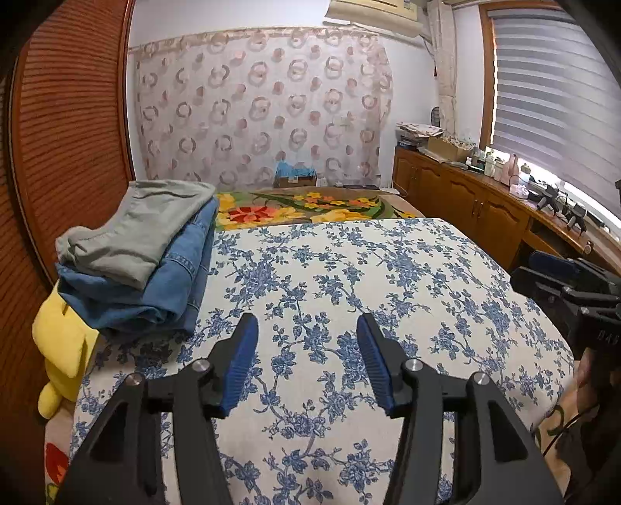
If you measured from the camera, would the spot at pixel column 358, row 232 or the spot at pixel column 336, row 425 be closer? Use a full sentence. Of the spot at pixel column 336, row 425 and the spot at pixel column 358, row 232, the one nearer the lens is the spot at pixel column 336, row 425.
If you measured from the camera, would the spot at pixel column 407, row 392 or the spot at pixel column 422, row 100 be closer? Use a full sentence. Of the spot at pixel column 422, row 100 and the spot at pixel column 407, row 392, the one nearer the lens is the spot at pixel column 407, row 392.
If you measured from the camera, would the spot at pixel column 453, row 250 or the spot at pixel column 136, row 118 be closer? Use a full sentence. Of the spot at pixel column 136, row 118 and the spot at pixel column 453, row 250, the one nearer the lens is the spot at pixel column 453, row 250.
distance camera the spot at pixel column 363, row 279
Give it in m. Use a full sentence. From the viewpoint of this photo, the spot at pixel column 363, row 279 is 0.332 meters away.
I'd like to know the distance between the spot at pixel column 136, row 118 and the spot at pixel column 336, row 425. Give it in m. Use a full sentence. The spot at pixel column 136, row 118 and the spot at pixel column 336, row 425 sit about 2.393 meters from each other.
